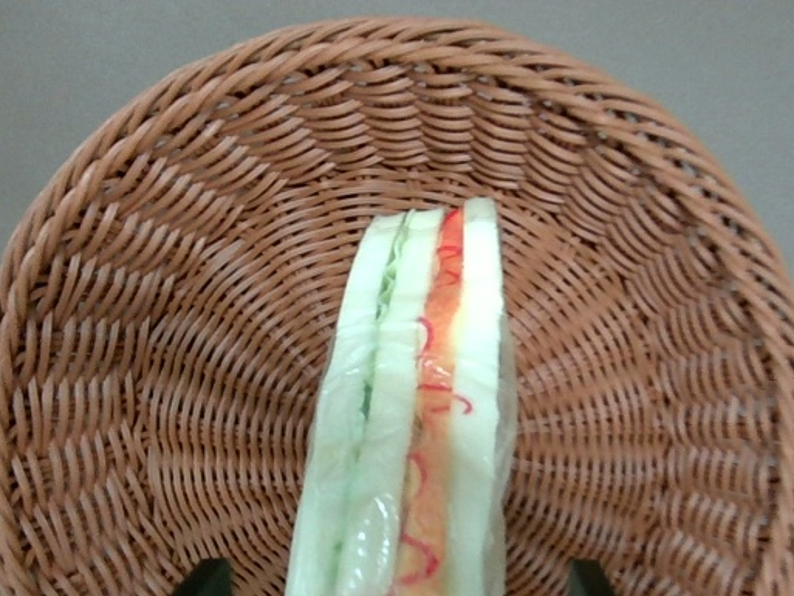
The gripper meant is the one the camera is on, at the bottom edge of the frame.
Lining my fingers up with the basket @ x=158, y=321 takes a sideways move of 0.105 m left.
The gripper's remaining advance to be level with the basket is 0.091 m.
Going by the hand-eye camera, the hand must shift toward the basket up.
